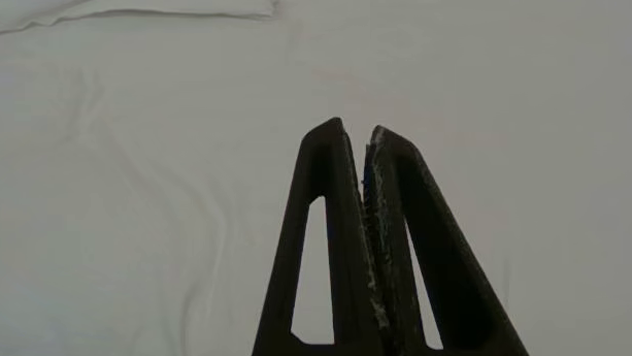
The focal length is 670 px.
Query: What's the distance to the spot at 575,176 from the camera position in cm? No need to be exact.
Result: ~47 centimetres
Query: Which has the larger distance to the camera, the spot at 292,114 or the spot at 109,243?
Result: the spot at 292,114
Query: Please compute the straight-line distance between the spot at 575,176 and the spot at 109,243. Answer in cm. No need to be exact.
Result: ~32 centimetres
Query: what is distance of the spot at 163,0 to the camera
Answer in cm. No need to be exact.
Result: ~64 centimetres
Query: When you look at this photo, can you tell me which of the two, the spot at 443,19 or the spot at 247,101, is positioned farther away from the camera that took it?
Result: the spot at 443,19
